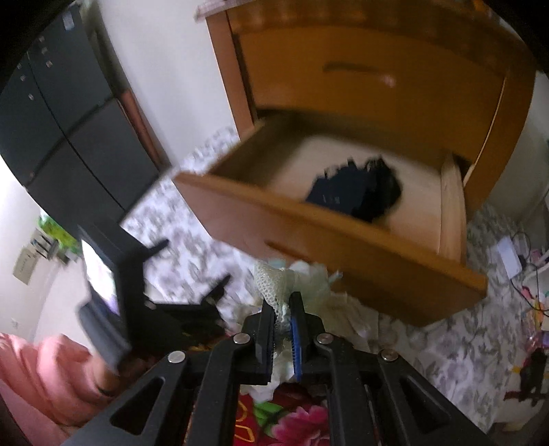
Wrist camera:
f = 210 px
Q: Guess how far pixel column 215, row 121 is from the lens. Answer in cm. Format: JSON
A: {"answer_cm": 95.7}
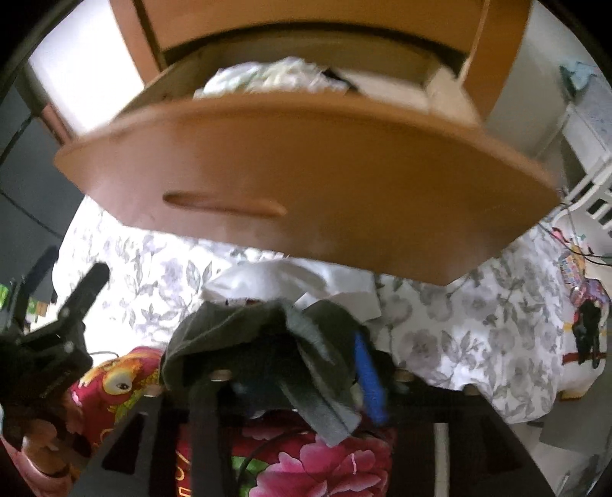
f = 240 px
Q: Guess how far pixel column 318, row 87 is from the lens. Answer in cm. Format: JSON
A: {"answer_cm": 16.8}
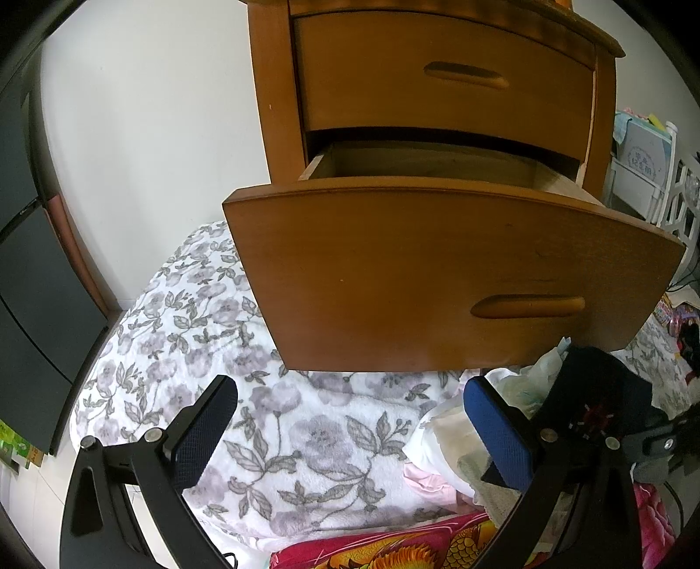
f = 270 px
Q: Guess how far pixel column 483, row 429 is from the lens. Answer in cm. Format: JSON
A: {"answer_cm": 8.4}
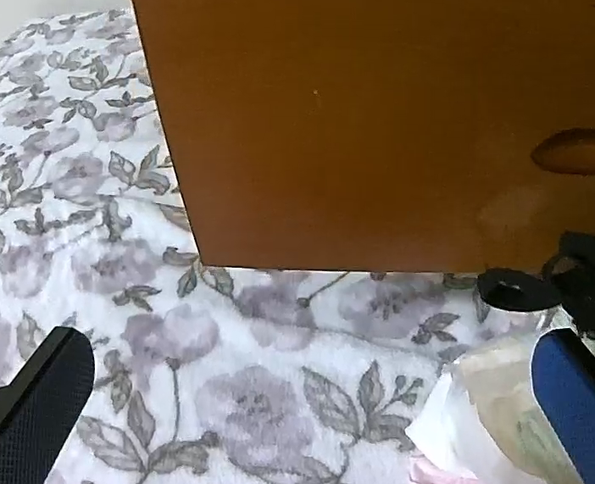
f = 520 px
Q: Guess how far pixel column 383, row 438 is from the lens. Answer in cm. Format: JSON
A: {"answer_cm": 30.7}
